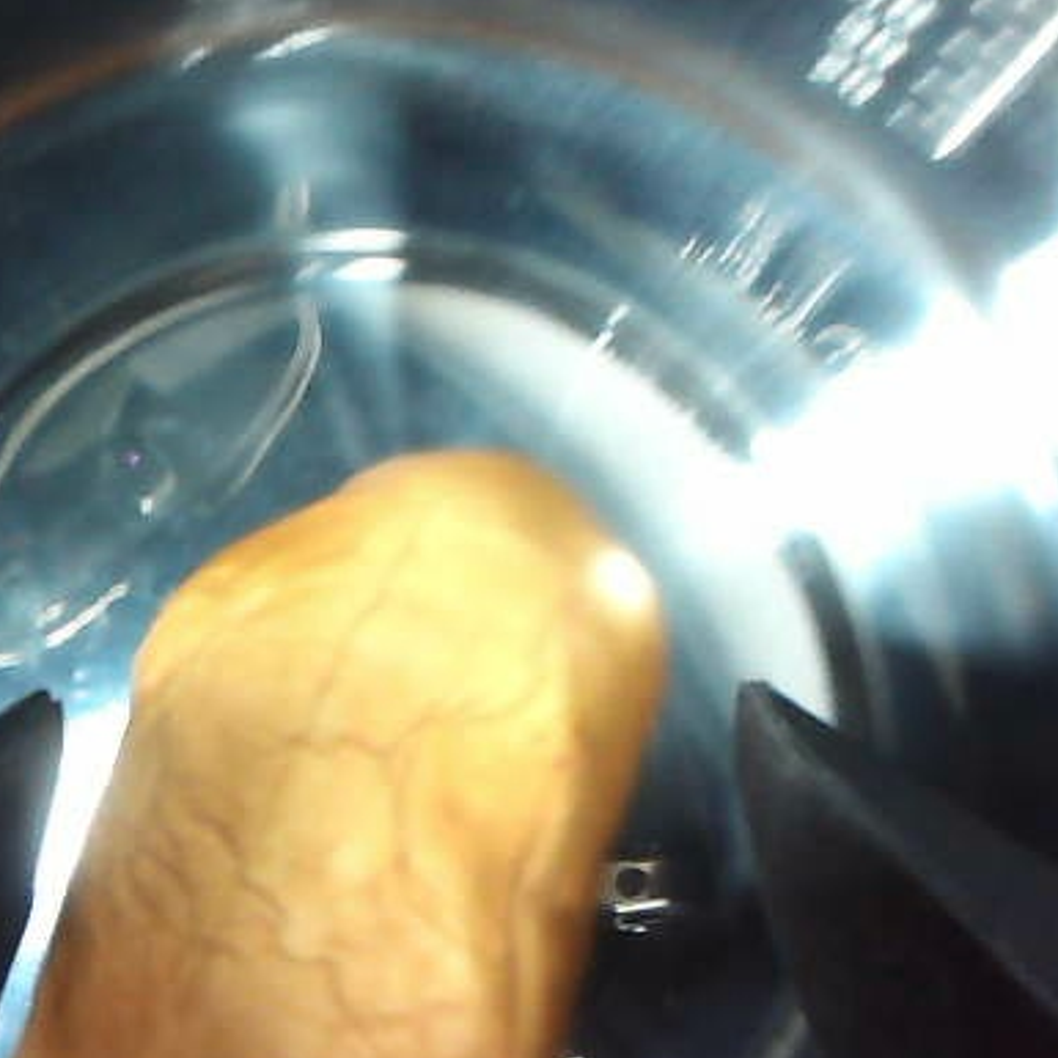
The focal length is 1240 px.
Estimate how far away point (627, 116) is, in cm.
15.2
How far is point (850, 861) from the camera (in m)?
0.100
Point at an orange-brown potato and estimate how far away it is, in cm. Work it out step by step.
Location: (397, 693)
Edge pixels: (128, 735), (596, 867)
Apparent span = sqrt((596 - 128)**2 + (867 - 735)**2) = 486 px
Real span ~ 4.0 cm
Depth = focal length * real span / apparent span = 1240 * 4.0 / 486 = 10.2 cm
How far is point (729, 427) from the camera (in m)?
0.166
